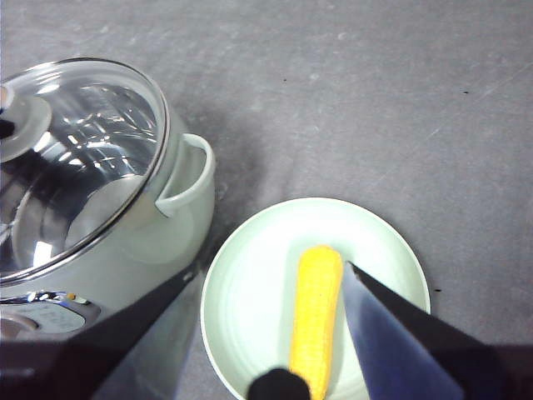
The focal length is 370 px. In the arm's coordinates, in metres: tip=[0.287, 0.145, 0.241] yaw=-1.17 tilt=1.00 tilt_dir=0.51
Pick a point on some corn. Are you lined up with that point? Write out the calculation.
Corn: at (316, 313)
Where the gripper would land if lowered vertically: (310, 376)
Gap right in the image ≈ 0.008 m
Gap up in the image ≈ 0.045 m
Image right, in the arm's axes = (cos(yaw), sin(yaw)) = (cos(-1.17), sin(-1.17)) = (0.390, -0.921)
Image up, in the arm's axes = (-sin(yaw), cos(yaw)) = (0.921, 0.390)
Move = gap right × image right + gap up × image up = 0.008 × (0.390, -0.921) + 0.045 × (0.921, 0.390) = (0.045, 0.010) m
Goal = tip + move = (0.287, 0.145) + (0.045, 0.010) = (0.332, 0.155) m
Length of the move = √(0.045² + 0.010²) = 0.046 m
Lined up (within 0.02 m)? 0.046 ≥ 0.02, so no
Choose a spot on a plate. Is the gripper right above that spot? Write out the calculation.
Plate: at (249, 299)
Where the gripper would land if lowered vertically: (310, 376)
Gap right in the image ≈ -0.057 m
Gap up in the image ≈ 0.074 m
Image right, in the arm's axes = (cos(yaw), sin(yaw)) = (cos(-1.17), sin(-1.17)) = (0.390, -0.921)
Image up, in the arm's axes = (-sin(yaw), cos(yaw)) = (0.921, 0.390)
Move = gap right × image right + gap up × image up = -0.057 × (0.390, -0.921) + 0.074 × (0.921, 0.390) = (0.046, 0.081) m
Goal = tip + move = (0.287, 0.145) + (0.046, 0.081) = (0.333, 0.226) m
Length of the move = √(0.046² + 0.081²) = 0.093 m
Lined up (within 0.02 m)? 0.093 ≥ 0.02, so no
